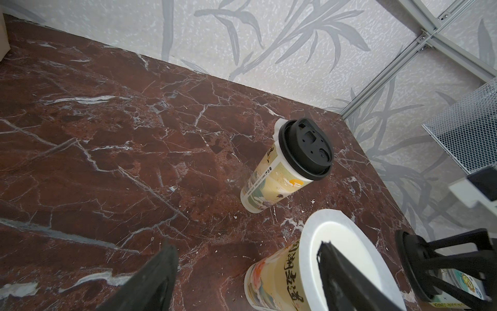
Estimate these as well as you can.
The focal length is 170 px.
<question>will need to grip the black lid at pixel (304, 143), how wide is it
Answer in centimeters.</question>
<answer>8.9 cm</answer>
